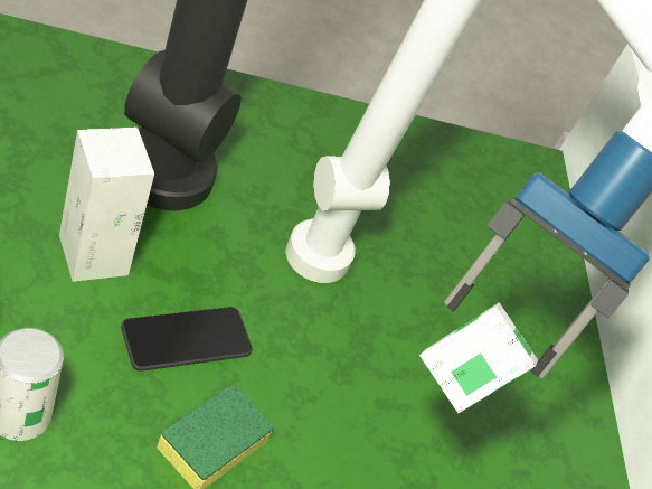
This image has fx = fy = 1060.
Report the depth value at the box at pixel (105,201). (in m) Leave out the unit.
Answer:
1.18
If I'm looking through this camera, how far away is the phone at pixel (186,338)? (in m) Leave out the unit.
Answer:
1.26
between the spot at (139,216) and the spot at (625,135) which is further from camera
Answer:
spot at (139,216)
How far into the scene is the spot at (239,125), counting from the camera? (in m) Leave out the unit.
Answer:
1.54
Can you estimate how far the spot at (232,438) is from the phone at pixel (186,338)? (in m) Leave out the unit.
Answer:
0.16
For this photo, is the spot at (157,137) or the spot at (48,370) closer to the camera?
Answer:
spot at (48,370)
